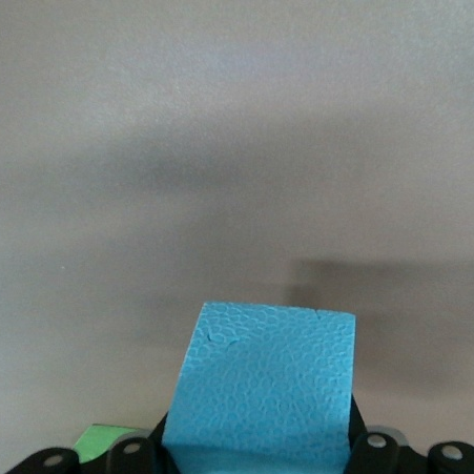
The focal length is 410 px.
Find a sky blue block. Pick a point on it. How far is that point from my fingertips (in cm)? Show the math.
Where the fingertips would meet: pixel (266, 402), depth ≈ 16.4 cm
Sky blue block: pixel (260, 414), depth ≈ 12.0 cm
Ahead = object depth − fingertip depth = 12.0 − 16.4 = -4.4 cm
Right of the fingertips ≈ 0.1 cm
Down from the fingertips ≈ -1.2 cm
Distance = √(ahead² + right² + down²) = √((-4.4)² + 0.1² + (-1.2)²) = 4.6 cm
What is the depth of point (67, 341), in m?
0.25
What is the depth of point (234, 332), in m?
0.14
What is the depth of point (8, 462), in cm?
32.0
